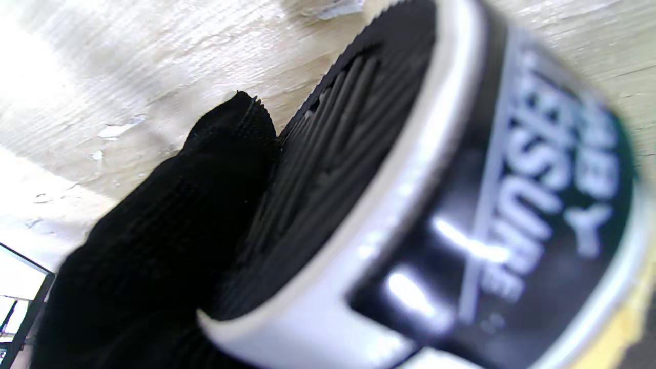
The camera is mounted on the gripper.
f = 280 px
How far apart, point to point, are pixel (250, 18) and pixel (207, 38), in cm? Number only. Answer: 2.0
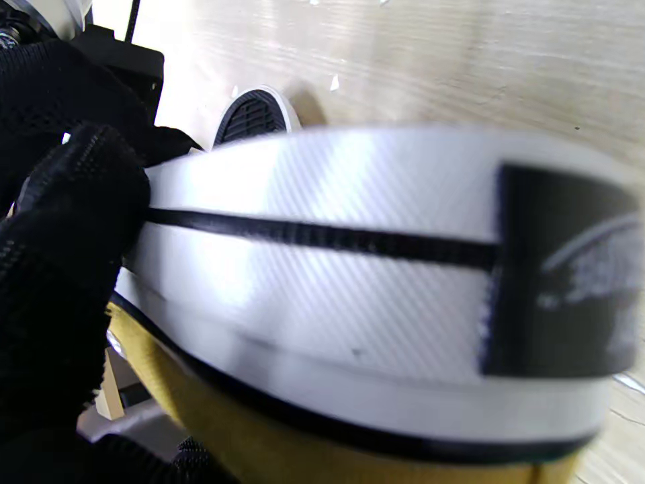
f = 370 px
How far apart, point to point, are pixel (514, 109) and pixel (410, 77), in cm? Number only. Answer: 6.0
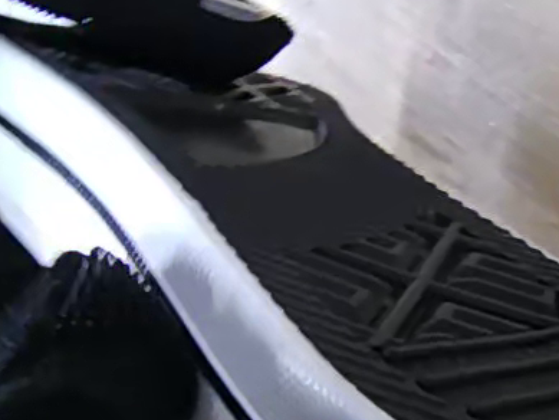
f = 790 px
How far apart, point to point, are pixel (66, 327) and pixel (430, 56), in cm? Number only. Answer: 19.1
